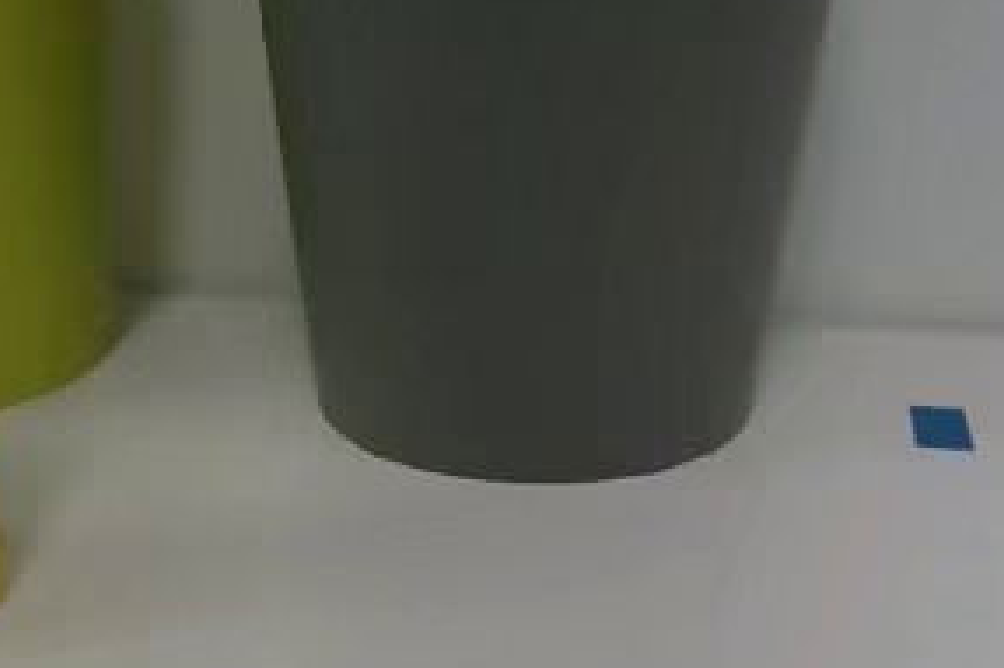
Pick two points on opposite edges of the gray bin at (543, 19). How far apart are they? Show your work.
Physical size: about 16.5 cm
Edge pixels: (271, 62), (813, 62)
Size in the image = 813 - 271 = 542 px
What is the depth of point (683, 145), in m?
0.39
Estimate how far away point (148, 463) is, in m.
0.46
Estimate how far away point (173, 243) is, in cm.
61.5
